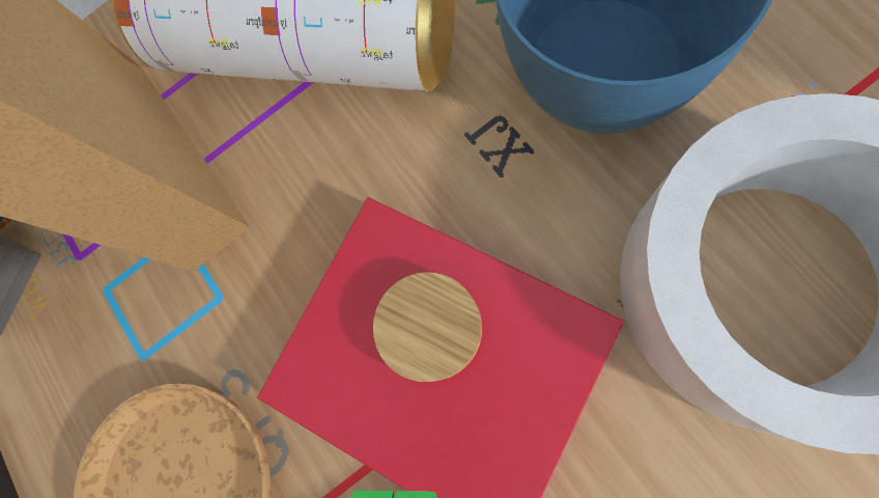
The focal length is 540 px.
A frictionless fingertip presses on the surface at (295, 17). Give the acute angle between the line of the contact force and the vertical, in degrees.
35
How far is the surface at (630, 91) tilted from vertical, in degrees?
0
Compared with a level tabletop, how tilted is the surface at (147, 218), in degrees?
90
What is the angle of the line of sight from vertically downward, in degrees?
15
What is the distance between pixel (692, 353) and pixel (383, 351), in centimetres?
10.0
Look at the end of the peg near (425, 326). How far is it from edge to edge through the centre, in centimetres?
3.9
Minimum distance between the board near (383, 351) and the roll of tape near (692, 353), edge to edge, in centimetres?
0.4
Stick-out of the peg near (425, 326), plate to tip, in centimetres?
1.0
